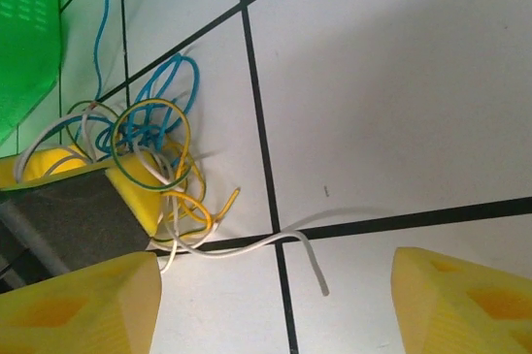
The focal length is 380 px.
Does the green basket at (x=8, y=28) appear somewhere other than right of the photo's centre?
yes
If a pan meant to centre the green basket at (x=8, y=28) went the right way but far too far, which edge of the view would the green basket at (x=8, y=28) drift toward, left or right?
right
